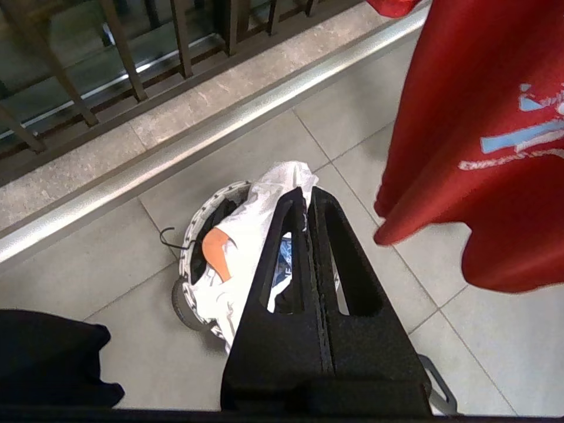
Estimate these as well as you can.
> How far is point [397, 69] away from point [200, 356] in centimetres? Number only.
116.5
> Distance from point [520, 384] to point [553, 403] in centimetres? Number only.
11.1
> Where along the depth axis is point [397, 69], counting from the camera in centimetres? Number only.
139.8
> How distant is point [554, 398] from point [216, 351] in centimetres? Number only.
102.6
